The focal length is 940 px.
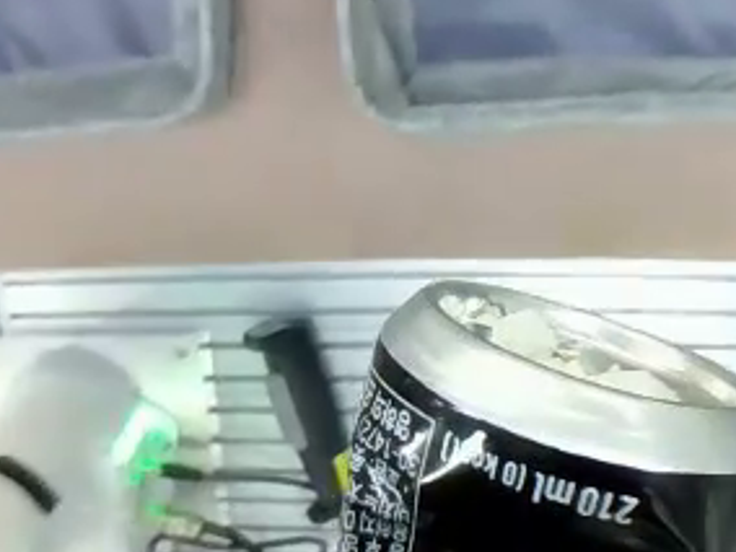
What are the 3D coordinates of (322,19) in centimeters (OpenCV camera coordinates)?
(-2.8, -15.8, 56.2)

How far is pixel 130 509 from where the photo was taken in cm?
75.4

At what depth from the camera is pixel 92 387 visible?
2.498 ft

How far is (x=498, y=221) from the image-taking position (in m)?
0.589

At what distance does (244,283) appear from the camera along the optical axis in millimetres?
770

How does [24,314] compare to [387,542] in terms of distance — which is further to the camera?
[24,314]

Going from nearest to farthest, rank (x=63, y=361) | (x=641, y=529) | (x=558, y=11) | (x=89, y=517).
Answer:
(x=641, y=529) < (x=558, y=11) < (x=89, y=517) < (x=63, y=361)

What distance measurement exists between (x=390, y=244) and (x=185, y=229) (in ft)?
0.442

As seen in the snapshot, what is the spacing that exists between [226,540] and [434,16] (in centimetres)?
47.5

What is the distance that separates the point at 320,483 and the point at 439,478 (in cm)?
70.2

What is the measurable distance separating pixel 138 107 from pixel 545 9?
248mm

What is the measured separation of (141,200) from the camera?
60.8 cm

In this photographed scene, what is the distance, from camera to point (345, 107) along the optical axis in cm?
57.7

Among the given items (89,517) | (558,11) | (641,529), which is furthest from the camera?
(89,517)

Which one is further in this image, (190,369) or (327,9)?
(190,369)

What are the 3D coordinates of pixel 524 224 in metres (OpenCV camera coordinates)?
(0.098, -0.034, 0.587)

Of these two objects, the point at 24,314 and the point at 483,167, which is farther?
the point at 24,314

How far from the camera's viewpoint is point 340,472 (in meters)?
0.776

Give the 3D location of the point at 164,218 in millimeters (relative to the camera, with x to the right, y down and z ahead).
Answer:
(-134, -39, 610)

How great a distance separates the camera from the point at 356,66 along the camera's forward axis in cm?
48.9

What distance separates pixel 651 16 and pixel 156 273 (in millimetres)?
446

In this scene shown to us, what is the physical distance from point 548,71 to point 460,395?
485 millimetres

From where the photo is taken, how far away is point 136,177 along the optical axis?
604 millimetres
